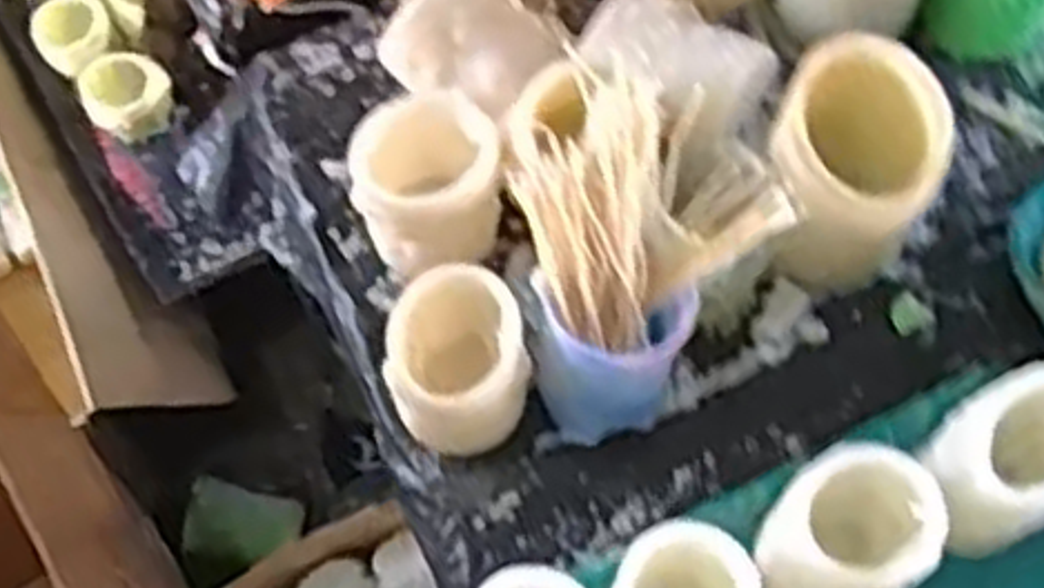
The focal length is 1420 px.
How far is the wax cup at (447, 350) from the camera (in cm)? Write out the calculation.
Endpoints: (458, 263), (458, 460)
Real size ~ 9.7 cm
Size in the image = 460 - 263 = 197 px
Depth = focal length * real size / size in the image = 1420 * 9.7 / 197 = 69.9 cm
